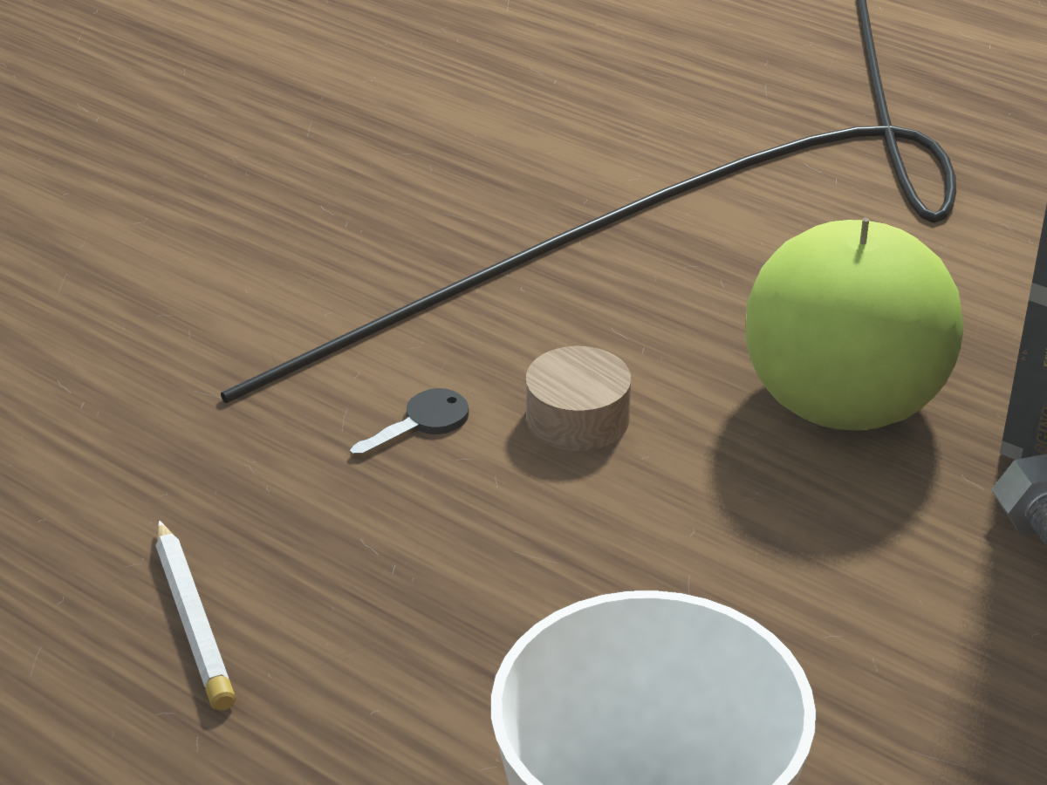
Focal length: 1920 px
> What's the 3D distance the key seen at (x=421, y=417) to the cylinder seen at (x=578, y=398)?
I get 2.5 in.
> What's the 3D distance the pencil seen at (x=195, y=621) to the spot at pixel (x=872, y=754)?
I get 9.1 in.
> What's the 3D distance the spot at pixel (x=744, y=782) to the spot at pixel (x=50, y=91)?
I get 22.2 in.
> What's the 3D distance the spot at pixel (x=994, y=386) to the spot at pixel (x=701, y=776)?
I get 10.1 in.
